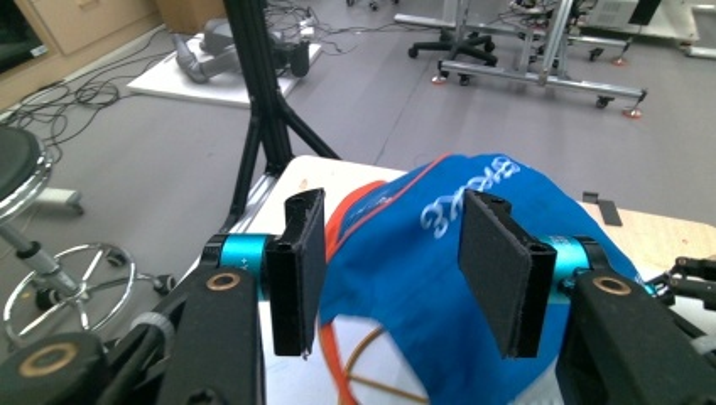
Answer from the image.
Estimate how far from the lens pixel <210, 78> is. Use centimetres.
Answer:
193.8 cm
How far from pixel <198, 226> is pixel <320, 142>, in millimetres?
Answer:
523 mm
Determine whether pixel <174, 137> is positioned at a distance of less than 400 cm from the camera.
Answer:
yes
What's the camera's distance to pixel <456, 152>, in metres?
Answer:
1.519 m
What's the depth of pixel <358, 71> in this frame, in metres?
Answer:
2.015 m
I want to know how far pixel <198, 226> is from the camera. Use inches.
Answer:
50.7 in
